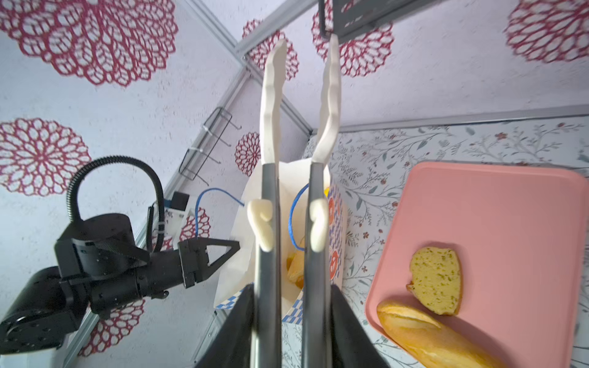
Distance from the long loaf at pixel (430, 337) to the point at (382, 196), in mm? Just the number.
304
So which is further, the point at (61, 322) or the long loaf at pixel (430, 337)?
long loaf at pixel (430, 337)
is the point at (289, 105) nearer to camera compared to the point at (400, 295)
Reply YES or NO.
NO
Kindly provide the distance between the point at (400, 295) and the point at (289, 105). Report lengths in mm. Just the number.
722
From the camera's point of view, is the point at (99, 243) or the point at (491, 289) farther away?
point at (491, 289)
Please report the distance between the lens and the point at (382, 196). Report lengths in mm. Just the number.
564
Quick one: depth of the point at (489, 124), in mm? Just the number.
471
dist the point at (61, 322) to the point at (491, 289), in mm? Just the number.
621
